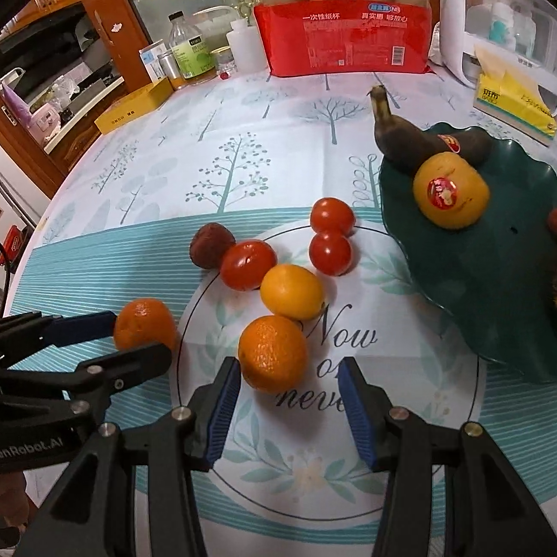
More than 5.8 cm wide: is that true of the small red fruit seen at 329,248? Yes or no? No
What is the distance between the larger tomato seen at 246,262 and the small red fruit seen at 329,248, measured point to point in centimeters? ~5.0 cm
